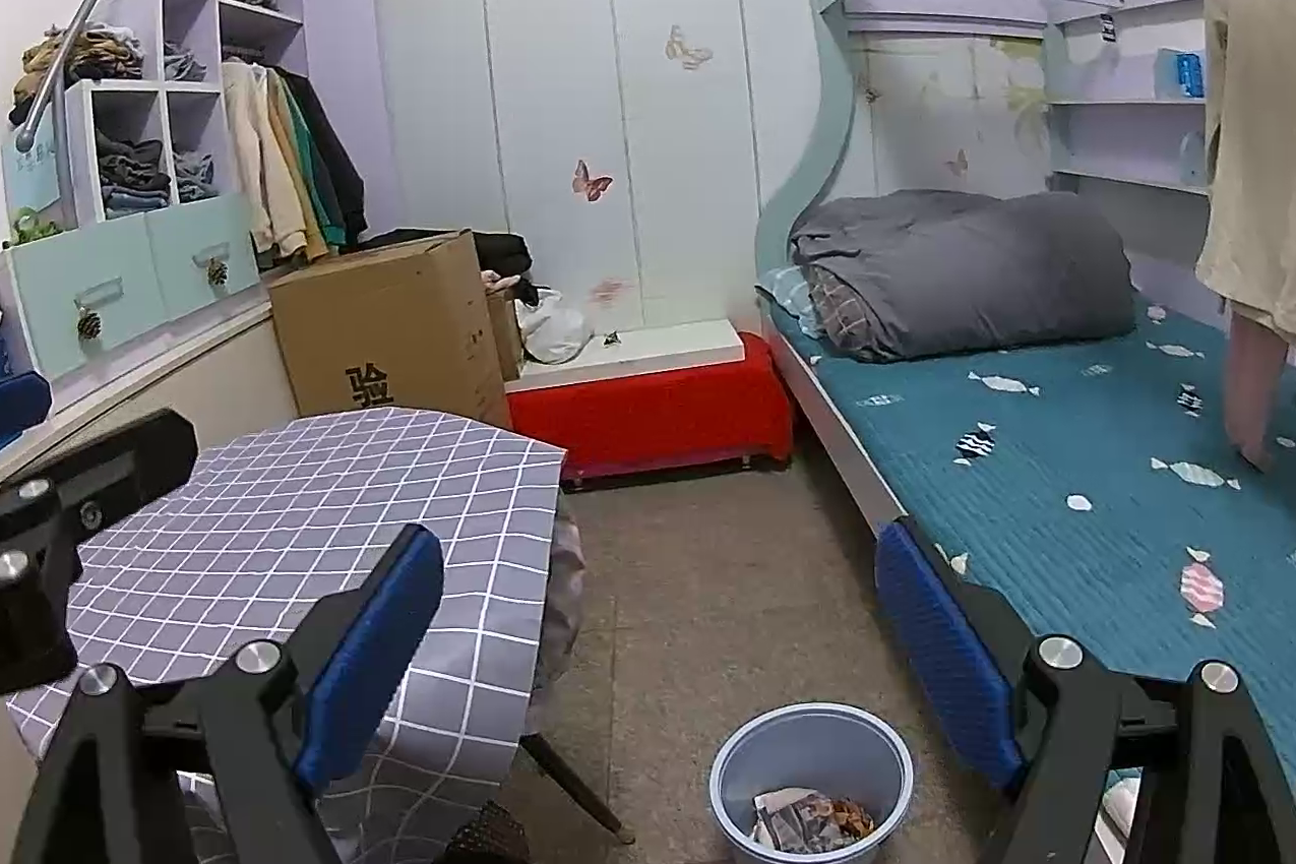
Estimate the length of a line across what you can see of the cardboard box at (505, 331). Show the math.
Physical size: about 24.7 cm
Opposite edges: (498, 291), (515, 377)
Size in pixels = sqrt((515 - 498)^2 + (377 - 291)^2) = 88 px
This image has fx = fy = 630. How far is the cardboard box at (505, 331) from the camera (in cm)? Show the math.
Depth = focal length * physical size / size in pixels = 630 * 24.7 / 88 = 176.8 cm
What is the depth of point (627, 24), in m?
1.739
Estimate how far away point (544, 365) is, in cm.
181.8
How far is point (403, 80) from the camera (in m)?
1.744
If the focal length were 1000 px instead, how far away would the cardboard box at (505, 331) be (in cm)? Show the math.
Depth = focal length * physical size / size in pixels = 1000 * 24.7 / 88 = 280.7 cm
